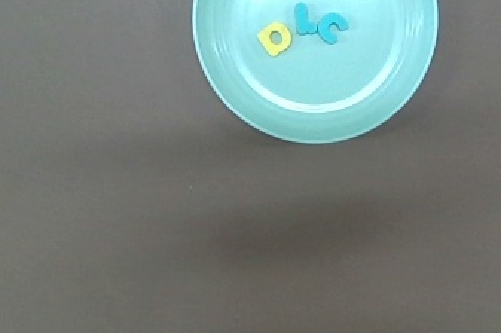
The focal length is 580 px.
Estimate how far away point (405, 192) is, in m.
0.522
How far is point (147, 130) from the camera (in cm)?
50.4
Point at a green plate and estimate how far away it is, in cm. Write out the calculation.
Position in the image: (315, 2)
Edge pixels: (194, 18), (437, 18)
Size in pixels = 437 - 194 = 243 px
Real size ≈ 19.8 cm
Distance = focal length × real size / size in pixels = 580 × 19.8 / 243 = 47.3 cm
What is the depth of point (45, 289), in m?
0.532
